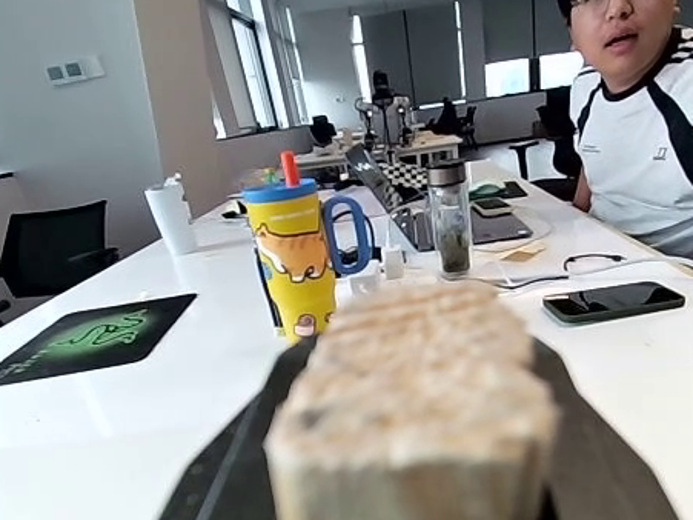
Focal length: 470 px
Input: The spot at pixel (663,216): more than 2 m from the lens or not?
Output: No
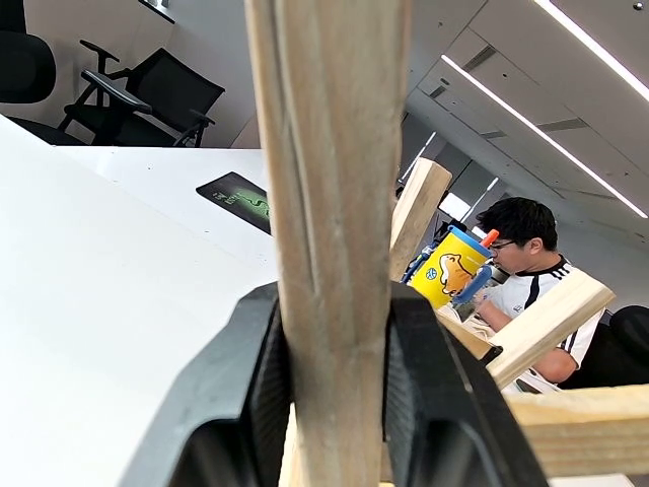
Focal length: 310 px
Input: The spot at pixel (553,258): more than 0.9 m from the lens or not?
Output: Yes
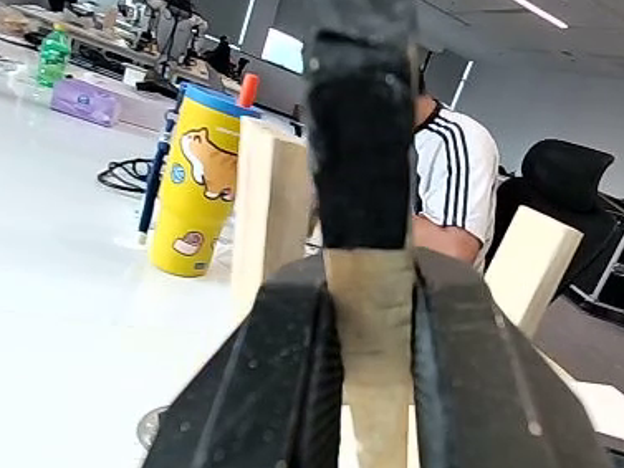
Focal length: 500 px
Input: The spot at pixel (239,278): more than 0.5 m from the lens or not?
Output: No
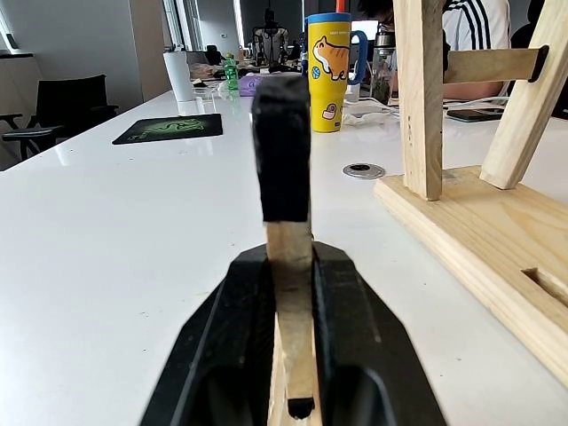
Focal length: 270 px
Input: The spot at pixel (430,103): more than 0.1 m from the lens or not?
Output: Yes
